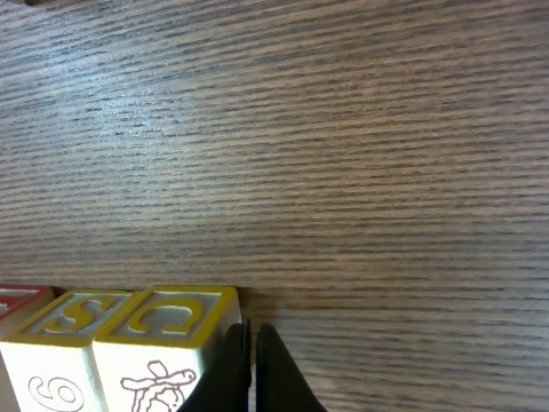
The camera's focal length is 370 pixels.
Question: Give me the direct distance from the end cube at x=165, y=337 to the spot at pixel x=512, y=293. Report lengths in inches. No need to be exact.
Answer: 3 in

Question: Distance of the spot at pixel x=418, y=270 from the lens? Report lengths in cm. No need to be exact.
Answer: 10 cm

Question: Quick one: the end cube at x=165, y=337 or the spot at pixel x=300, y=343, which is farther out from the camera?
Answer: the spot at pixel x=300, y=343

